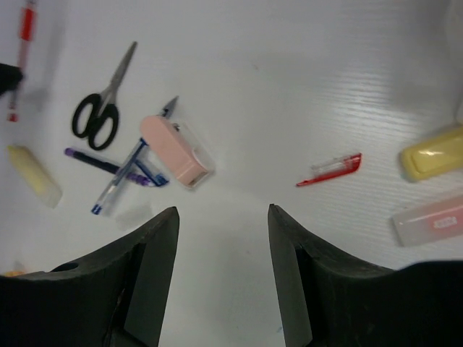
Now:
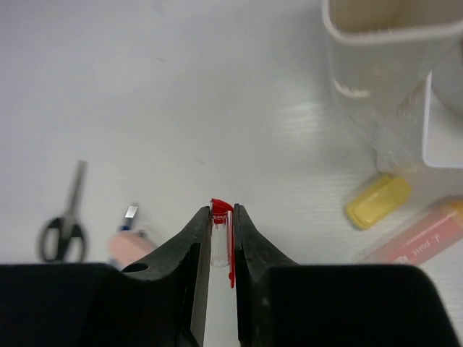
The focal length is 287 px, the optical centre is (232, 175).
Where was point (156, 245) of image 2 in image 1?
[186, 143]
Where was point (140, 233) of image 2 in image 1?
[175, 126]
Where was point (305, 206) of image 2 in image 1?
[357, 141]
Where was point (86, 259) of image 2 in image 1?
[113, 142]
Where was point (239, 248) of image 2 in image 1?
on the gripper
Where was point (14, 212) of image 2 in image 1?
[57, 79]
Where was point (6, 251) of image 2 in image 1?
[42, 116]
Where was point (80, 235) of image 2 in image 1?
[114, 116]
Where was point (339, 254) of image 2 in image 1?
[377, 200]
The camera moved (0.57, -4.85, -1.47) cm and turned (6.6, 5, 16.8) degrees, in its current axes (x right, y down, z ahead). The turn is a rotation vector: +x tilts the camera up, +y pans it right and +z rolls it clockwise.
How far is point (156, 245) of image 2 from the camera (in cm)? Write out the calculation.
In image 1: (186, 143)
Lens distortion: small
Corrected for the turn = (186, 143) rotated by (-6.6, -5, -16.8) degrees = (158, 194)
Parallax in y = 194 - 245 = -51 px
Pixels from centre = 194 - 175 = 19 px
Depth = (focal length * move down - pixels from centre * move ahead) / parallax = (287 * (-4.85) - 19 * (-1.47)) / (-51) = (-1391.95 - (-27.93)) / (-51) = -1364.02 / (-51) = 26.7 cm
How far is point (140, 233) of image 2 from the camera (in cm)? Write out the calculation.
In image 1: (175, 126)
Lens distortion: small
Corrected for the turn = (175, 126) rotated by (-6.6, -5, -16.8) degrees = (142, 181)
Parallax in y = 181 - 233 = -52 px
Pixels from centre = 181 - 175 = 6 px
Depth = (focal length * move down - pixels from centre * move ahead) / parallax = (287 * (-4.85) - 6 * (-1.47)) / (-52) = (-1391.95 - (-8.82)) / (-52) = -1383.13 / (-52) = 26.6 cm
